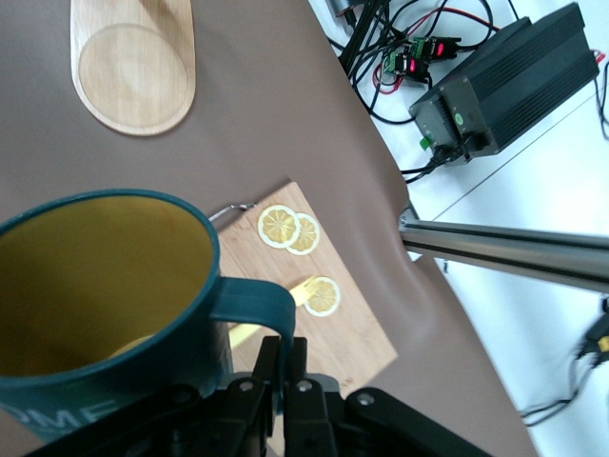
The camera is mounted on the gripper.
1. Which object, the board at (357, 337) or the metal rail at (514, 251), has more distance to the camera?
The board is deeper.
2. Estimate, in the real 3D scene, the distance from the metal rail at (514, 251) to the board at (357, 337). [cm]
It comes to 27.1cm.
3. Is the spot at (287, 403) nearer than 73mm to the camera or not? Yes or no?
No.
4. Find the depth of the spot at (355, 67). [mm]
About 549mm from the camera.
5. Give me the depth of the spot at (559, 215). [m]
Estimated at 0.744m.
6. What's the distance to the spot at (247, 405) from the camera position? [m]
I'd say 0.109m.
